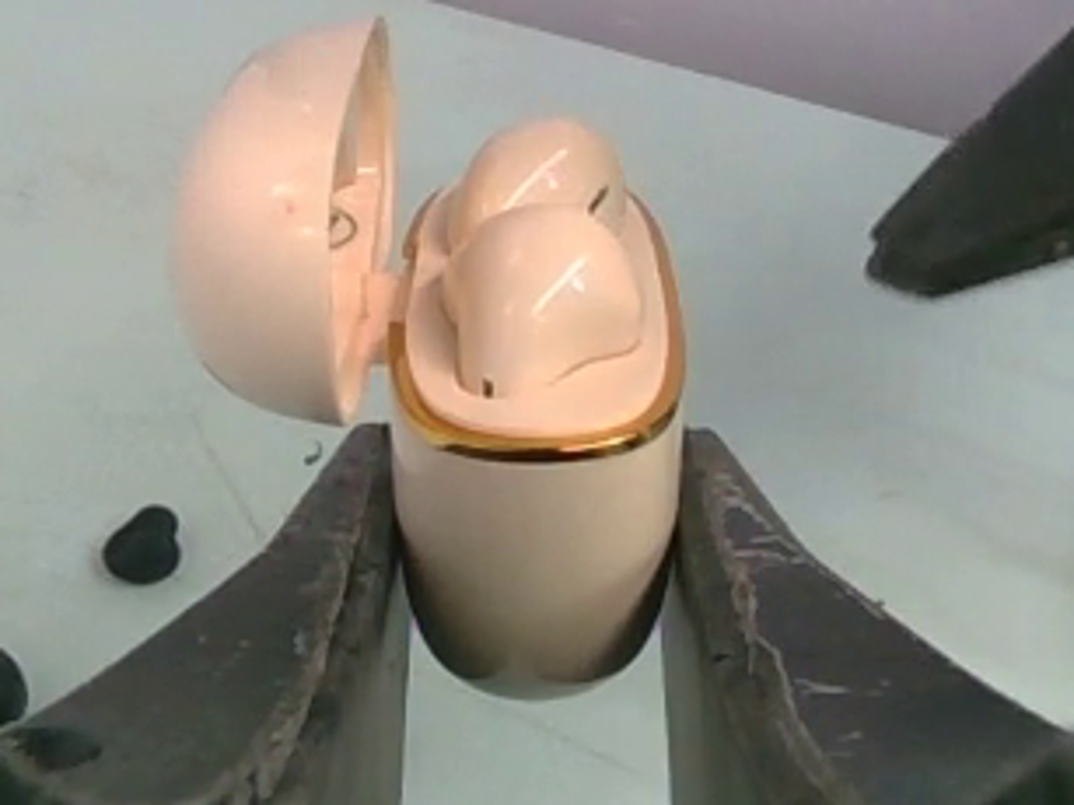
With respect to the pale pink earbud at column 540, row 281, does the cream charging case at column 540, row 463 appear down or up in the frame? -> down
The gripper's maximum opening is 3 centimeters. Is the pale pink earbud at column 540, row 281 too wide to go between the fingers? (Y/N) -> N
